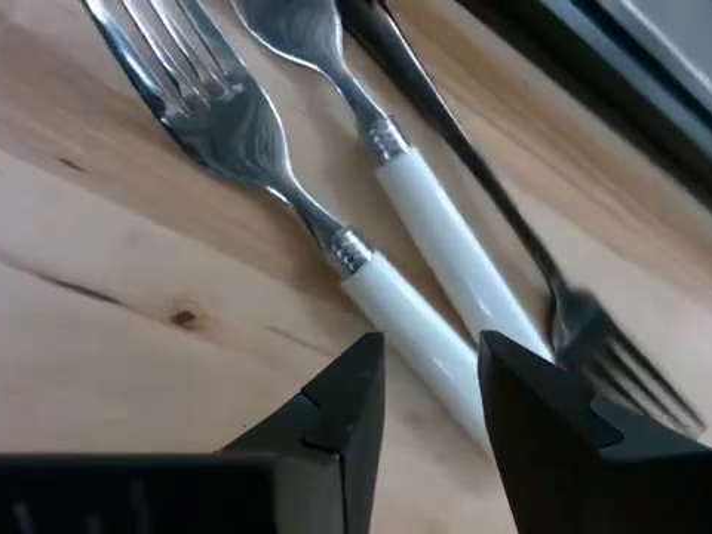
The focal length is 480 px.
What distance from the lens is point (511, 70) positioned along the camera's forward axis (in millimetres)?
144

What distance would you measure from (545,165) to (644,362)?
8.2cm

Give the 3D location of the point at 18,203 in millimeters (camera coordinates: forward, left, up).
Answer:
(103, 69, 13)

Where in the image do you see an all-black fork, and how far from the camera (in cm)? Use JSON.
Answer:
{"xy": [586, 327], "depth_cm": 15.4}

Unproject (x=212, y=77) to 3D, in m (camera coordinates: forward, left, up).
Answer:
(0.114, 0.033, 0.044)

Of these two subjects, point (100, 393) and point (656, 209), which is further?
point (656, 209)

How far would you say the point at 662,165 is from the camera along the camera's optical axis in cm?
16.9

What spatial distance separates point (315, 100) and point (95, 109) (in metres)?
0.05

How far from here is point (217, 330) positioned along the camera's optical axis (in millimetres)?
117

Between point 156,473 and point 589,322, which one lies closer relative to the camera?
point 156,473

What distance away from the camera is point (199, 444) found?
0.12m

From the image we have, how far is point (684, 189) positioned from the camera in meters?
0.17

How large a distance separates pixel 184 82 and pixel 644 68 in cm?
14.0

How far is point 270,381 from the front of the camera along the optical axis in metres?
0.12

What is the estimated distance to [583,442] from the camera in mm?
58

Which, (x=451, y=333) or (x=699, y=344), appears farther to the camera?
(x=699, y=344)

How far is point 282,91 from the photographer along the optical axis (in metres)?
0.12

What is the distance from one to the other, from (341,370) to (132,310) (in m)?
0.06
